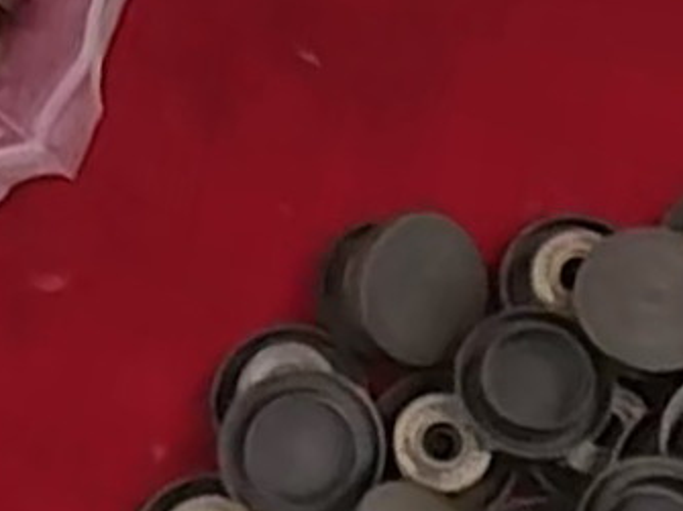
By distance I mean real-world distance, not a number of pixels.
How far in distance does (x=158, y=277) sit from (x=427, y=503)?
0.082 m

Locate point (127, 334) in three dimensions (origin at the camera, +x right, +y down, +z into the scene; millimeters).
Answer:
(-47, 17, 344)

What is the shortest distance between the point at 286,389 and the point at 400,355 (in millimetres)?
26

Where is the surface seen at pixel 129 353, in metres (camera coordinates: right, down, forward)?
(-0.046, 0.021, 0.342)

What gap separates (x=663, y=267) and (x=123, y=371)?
119 millimetres

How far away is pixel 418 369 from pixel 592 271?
4.3 cm

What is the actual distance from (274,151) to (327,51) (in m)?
0.029

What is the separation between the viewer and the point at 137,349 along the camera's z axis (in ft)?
1.125

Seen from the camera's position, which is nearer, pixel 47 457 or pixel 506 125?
pixel 47 457

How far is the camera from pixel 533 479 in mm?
329

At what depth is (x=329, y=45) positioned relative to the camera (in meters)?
0.370

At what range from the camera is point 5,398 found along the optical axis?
1.112 feet

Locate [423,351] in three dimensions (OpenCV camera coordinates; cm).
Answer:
(1.7, 2.1, 33.1)

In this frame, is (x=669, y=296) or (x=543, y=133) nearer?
(x=669, y=296)

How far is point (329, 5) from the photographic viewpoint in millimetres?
374

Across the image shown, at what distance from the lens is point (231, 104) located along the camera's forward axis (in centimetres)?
36.0

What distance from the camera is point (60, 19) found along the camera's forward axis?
353mm

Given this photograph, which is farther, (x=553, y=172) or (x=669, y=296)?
(x=553, y=172)

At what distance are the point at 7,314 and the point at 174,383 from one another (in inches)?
1.57

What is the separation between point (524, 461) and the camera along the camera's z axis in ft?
1.075

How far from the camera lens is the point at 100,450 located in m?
0.335
